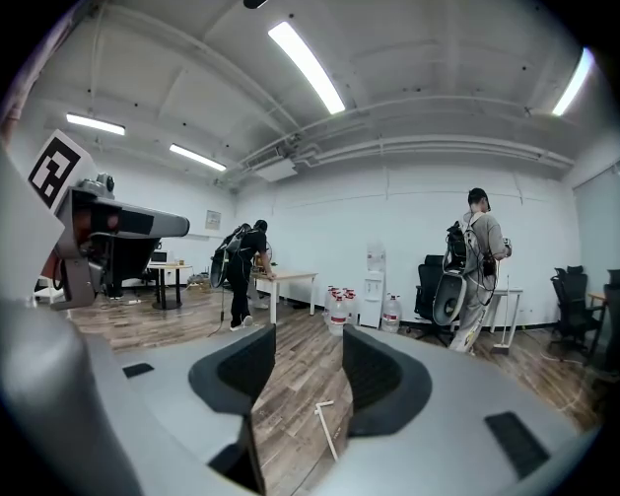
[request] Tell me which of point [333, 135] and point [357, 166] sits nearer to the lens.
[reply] point [333, 135]
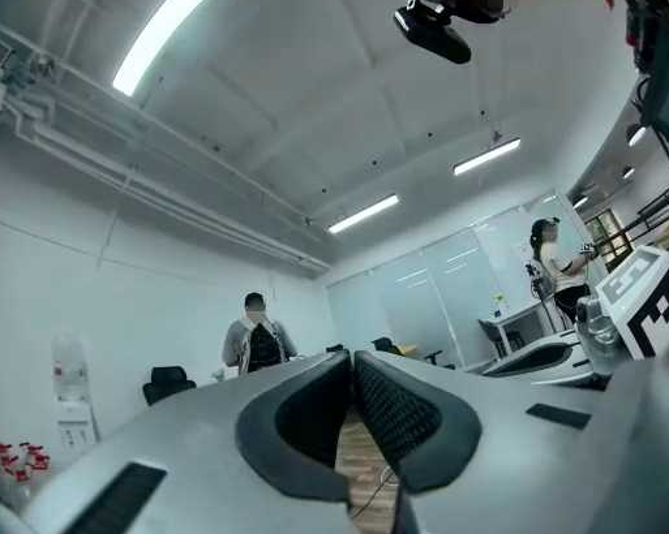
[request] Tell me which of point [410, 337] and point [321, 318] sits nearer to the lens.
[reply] point [410, 337]
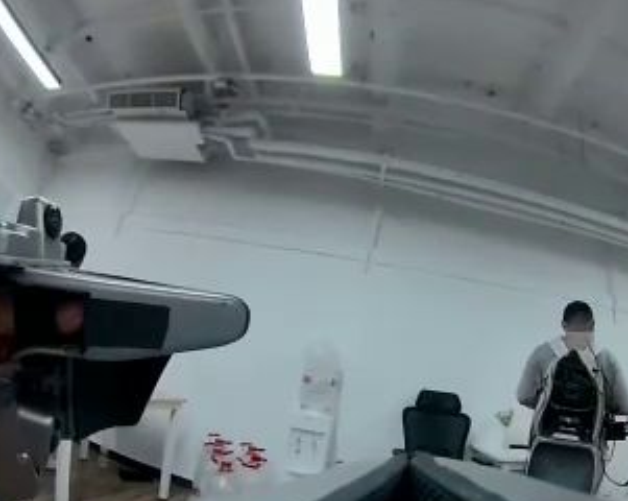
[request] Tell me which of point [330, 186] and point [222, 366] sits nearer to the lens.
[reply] point [222, 366]
